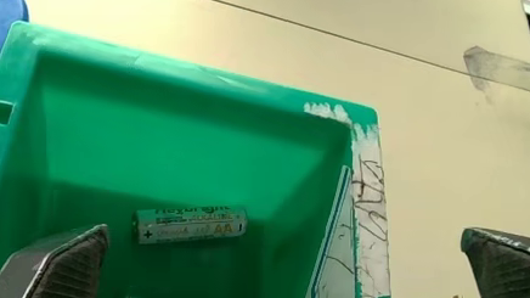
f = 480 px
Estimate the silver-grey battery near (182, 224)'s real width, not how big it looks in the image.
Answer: About 14 mm.
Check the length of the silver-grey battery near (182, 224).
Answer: close to 49 mm
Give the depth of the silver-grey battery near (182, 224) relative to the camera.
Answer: 199 mm from the camera.
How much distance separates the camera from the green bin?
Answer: 168 mm from the camera.
